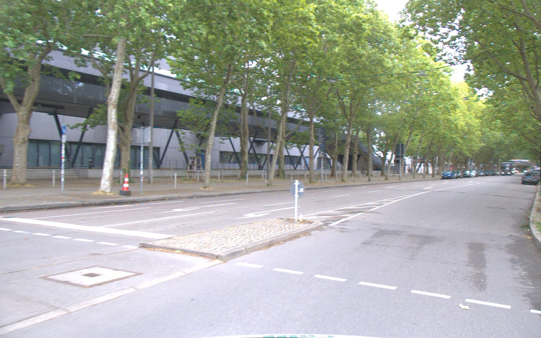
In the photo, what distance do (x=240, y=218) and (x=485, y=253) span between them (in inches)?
265

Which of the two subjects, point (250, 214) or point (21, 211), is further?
point (21, 211)

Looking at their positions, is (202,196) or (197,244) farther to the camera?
(202,196)

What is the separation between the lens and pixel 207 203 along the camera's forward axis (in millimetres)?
19187

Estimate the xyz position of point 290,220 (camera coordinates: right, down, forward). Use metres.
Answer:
(0.39, 1.34, 11.77)

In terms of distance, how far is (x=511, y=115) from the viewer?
59.5 metres

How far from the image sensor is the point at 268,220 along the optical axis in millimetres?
11856

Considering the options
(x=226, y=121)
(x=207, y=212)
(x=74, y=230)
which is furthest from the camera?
(x=226, y=121)

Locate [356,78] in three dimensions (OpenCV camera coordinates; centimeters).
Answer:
(637, -656, 3552)

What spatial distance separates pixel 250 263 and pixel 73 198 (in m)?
14.2

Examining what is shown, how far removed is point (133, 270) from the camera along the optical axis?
20.5 ft

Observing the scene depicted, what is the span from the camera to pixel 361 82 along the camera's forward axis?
132 ft

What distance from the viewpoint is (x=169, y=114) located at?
42.7 m

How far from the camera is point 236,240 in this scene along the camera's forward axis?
8628 mm

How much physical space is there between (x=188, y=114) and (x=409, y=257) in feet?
99.6

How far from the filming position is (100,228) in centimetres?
1102

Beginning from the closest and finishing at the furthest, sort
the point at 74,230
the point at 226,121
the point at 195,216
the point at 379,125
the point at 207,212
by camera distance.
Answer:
the point at 74,230 < the point at 195,216 < the point at 207,212 < the point at 226,121 < the point at 379,125

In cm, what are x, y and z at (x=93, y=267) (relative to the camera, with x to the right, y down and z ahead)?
(-259, 137, 650)

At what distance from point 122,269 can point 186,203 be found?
42.1 feet

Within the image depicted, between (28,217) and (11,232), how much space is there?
363 cm

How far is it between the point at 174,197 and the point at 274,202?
548 centimetres

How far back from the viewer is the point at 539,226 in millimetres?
12007

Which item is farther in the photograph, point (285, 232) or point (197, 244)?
point (285, 232)
